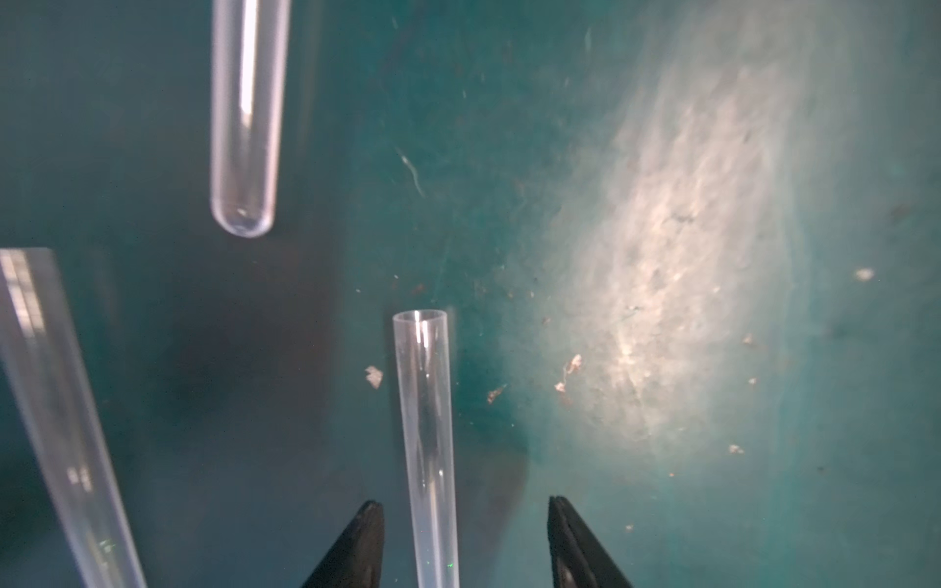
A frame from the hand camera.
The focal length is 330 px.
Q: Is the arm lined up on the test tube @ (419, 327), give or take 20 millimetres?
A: No
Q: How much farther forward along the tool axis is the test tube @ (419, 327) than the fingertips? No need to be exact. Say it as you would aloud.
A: Twenty-five millimetres
